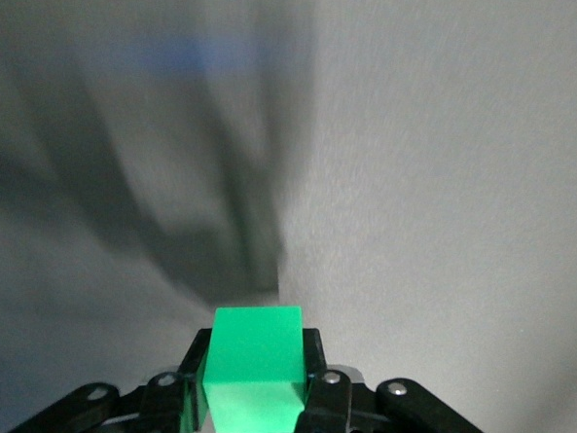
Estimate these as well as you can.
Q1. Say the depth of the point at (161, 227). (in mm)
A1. 142

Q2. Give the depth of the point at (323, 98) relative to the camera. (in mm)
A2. 122

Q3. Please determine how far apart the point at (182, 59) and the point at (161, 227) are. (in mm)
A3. 62

